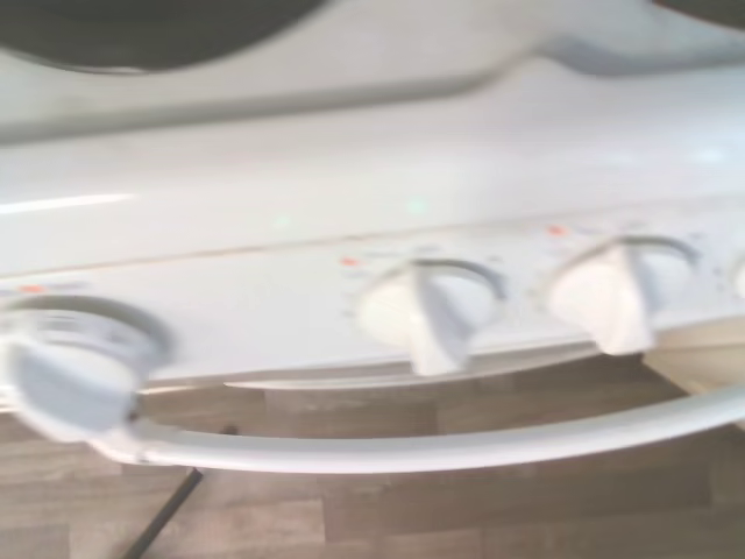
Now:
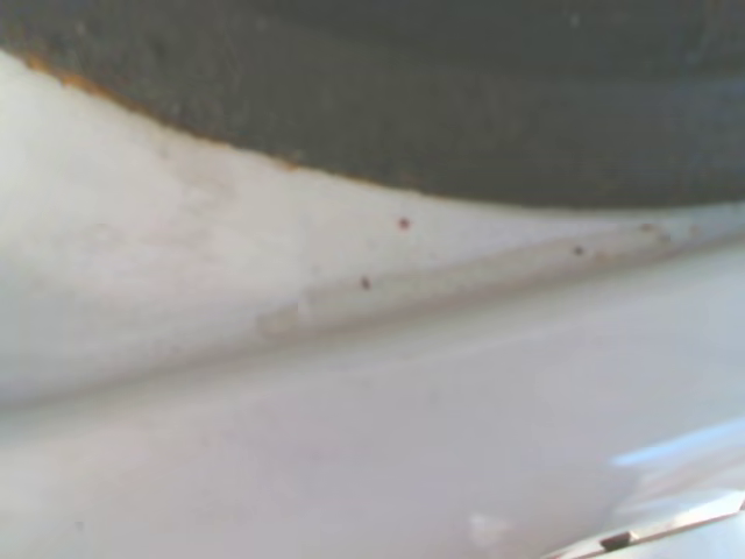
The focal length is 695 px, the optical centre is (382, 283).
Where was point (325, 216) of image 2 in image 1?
[697, 30]
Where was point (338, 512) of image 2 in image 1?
[705, 112]
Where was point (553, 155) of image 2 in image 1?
out of view
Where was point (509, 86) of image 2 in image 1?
out of view
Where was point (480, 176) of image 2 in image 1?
out of view
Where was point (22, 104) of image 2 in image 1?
out of view
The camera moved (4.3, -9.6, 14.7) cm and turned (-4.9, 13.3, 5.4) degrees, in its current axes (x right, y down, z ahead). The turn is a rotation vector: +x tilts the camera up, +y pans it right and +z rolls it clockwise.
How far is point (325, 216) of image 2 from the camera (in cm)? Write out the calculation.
Match in image 1: (697, 30)
Lens distortion: small
With the camera's turn undone = (697, 30) rotated by (4.9, -13.3, -5.4) degrees = (500, -40)
Shift in y = -40 - 216 = -256 px
Pixels from centre = -40 - 283 = -323 px
Depth = (focal length · move down - pixels from centre · move ahead) / shift = (695 · (-9.6) - (-323) · 14.7) / (-256) = (-6672 - (-4748.1)) / (-256) = -1923.9 / (-256) = 7.5 cm
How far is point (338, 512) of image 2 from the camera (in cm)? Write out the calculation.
Match in image 1: (705, 112)
Lens distortion: small
With the camera's turn undone = (705, 112) rotated by (4.9, -13.3, -5.4) degrees = (512, 41)
Shift in y = 41 - 512 = -471 px
Pixels from centre = 41 - 283 = -242 px
Depth = (focal length · move down - pixels from centre · move ahead) / shift = (695 · (-9.6) - (-242) · 14.7) / (-471) = (-6672 - (-3557.4)) / (-471) = -3114.6 / (-471) = 6.6 cm
